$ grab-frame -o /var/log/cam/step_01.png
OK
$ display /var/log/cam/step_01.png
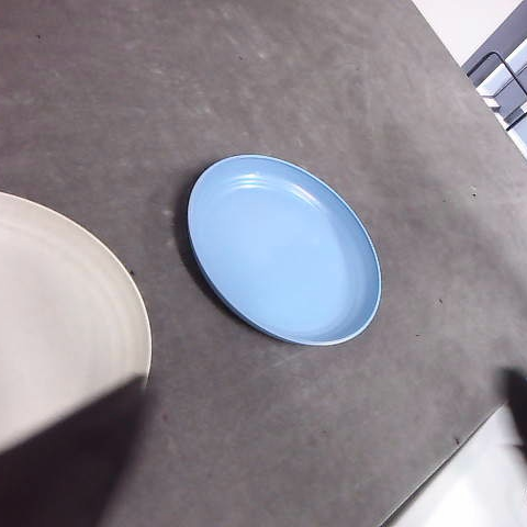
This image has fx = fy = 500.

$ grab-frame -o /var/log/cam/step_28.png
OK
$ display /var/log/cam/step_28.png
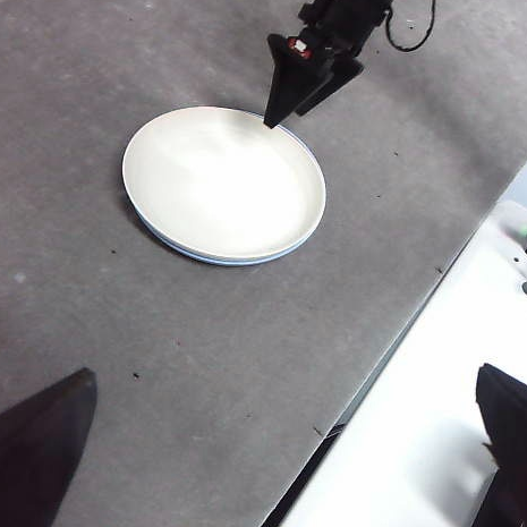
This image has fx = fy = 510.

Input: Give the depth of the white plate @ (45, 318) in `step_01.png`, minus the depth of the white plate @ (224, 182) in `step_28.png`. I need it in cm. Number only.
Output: -21.7
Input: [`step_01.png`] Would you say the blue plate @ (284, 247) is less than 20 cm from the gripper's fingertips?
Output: no
